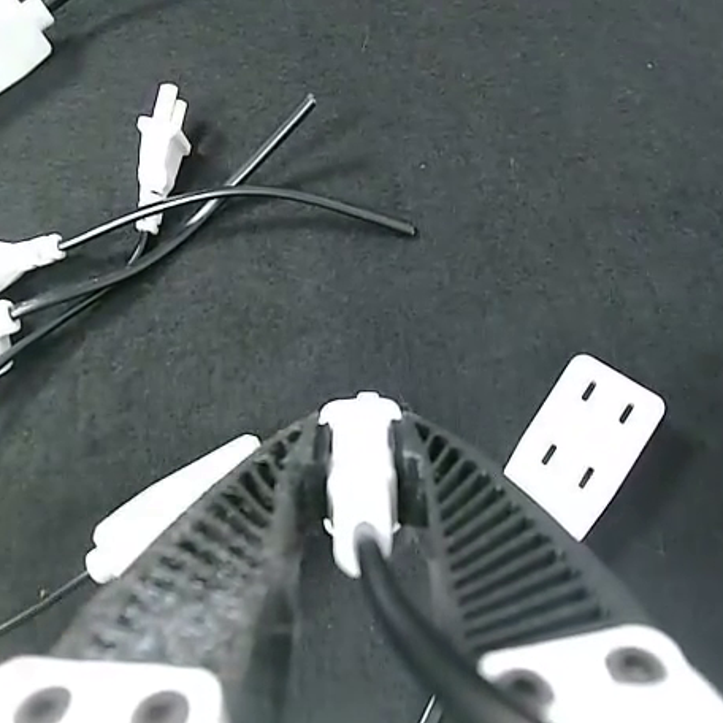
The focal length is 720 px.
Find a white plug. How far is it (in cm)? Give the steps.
Location: (360, 487)
Edges: (327, 485), (397, 485)
Apparent span = 397 - 327 = 70 px
Actual span ~ 1.2 cm
Distance from the camera = focal length * actual span / apparent span = 720 * 1.2 / 70 = 12.3 cm
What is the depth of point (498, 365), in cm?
23.1
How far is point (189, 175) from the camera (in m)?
0.272
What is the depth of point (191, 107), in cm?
28.3
